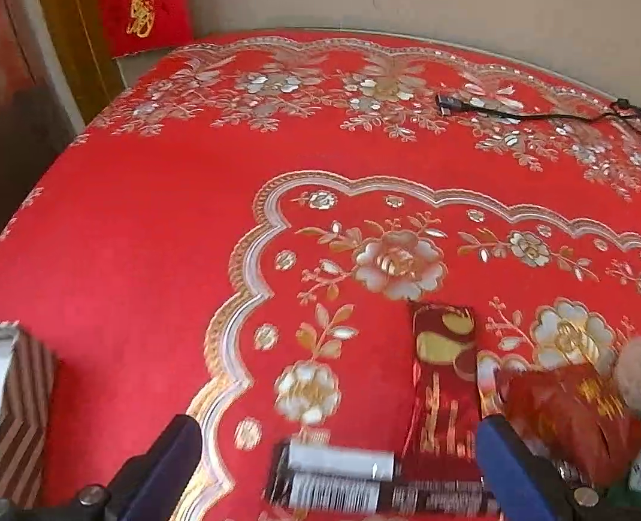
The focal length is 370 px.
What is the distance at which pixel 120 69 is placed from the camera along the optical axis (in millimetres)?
503

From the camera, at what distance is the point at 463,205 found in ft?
0.71

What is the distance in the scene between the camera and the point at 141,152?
0.26 m

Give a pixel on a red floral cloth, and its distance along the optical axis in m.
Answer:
(163, 239), 0.202 m

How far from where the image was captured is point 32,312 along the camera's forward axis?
0.572ft

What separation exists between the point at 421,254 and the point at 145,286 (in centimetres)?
15.0

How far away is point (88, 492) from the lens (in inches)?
2.39

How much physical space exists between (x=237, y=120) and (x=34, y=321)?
0.21m

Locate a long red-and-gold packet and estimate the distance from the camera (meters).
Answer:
[445, 377], 0.136 meters

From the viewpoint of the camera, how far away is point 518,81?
0.35 metres

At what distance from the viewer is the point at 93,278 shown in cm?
18.8

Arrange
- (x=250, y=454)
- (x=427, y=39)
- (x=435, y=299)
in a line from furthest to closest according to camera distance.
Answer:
1. (x=427, y=39)
2. (x=435, y=299)
3. (x=250, y=454)

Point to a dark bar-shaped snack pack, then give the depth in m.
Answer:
[379, 488], 0.114 m

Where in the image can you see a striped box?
(23, 413)

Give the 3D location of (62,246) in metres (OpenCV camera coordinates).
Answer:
(-0.174, -0.016, 0.205)

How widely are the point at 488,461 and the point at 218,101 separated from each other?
32.6cm

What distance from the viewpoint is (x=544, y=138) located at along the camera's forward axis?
0.28m

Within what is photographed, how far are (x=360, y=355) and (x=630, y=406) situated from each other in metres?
0.13

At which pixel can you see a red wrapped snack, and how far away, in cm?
(571,419), 10.6 cm

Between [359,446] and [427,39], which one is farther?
[427,39]

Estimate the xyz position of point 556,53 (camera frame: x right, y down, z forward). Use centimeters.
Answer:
(31.8, -30.7, 37.7)

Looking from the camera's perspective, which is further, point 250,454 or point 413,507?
point 250,454
